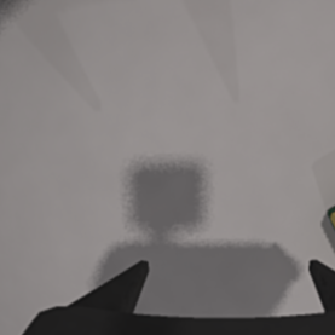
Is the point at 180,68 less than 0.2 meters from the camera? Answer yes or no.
Yes.
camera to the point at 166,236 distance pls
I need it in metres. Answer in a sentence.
It's roughly 0.185 meters from the lens.
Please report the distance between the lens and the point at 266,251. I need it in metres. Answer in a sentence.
It's roughly 0.176 meters from the lens.
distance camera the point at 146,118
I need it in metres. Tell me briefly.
0.169 meters or so.
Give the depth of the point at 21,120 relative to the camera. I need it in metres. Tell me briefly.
Maybe 0.184 meters.
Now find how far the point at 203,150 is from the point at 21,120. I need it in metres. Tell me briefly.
approx 0.123 meters
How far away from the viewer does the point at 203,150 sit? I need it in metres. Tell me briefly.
Approximately 0.168 meters.
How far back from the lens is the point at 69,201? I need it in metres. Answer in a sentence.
The camera is 0.191 meters from the point at 69,201.
